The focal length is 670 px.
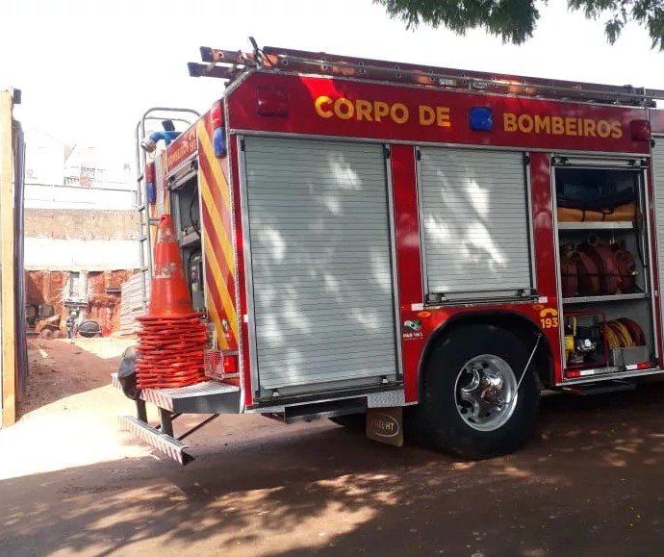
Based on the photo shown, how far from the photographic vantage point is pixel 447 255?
5.31 meters

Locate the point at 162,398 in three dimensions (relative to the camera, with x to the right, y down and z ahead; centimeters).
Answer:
(-118, 83, 465)

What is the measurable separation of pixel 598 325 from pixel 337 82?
3.38 m

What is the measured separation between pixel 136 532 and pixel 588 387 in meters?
4.01

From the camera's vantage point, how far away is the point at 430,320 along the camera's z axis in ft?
17.0

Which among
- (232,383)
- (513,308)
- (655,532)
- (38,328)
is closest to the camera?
(655,532)

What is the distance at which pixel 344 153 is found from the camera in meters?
4.97

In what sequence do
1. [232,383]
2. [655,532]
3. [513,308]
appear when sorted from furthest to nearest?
[513,308] > [232,383] > [655,532]

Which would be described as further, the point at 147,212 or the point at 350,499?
the point at 147,212

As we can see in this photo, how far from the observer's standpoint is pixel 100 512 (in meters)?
4.79

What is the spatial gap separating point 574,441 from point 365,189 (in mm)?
3044

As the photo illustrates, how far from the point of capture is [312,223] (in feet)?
15.9

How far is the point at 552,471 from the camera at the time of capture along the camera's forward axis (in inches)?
199

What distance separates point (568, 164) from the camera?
5.86 meters

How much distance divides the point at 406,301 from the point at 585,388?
6.82 feet

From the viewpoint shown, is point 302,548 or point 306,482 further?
point 306,482

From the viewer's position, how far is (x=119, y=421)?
221 inches

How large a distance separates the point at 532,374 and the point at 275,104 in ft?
9.94

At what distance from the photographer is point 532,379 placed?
18.4 ft

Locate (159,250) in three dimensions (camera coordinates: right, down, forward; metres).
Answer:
(-1.41, -0.23, 5.49)

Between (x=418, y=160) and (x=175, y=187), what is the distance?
7.05 feet

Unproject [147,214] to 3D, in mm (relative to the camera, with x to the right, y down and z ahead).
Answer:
(-1705, -597, 6215)

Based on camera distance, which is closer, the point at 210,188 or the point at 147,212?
the point at 210,188
